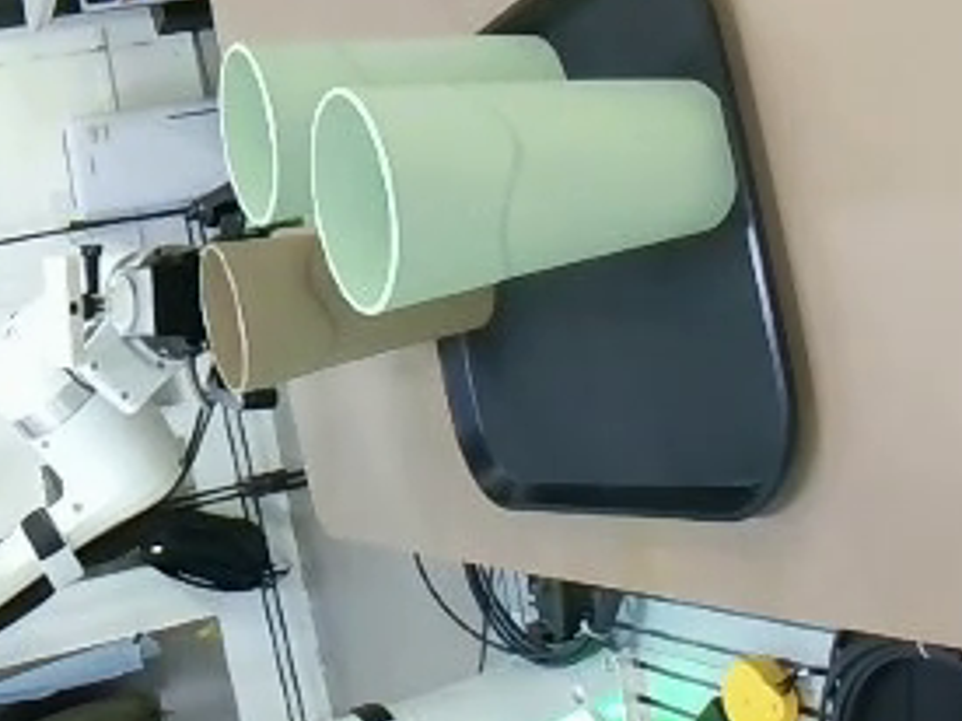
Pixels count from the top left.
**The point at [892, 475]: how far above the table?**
0.0 cm

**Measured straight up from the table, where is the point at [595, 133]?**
7.1 cm

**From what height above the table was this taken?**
32.7 cm

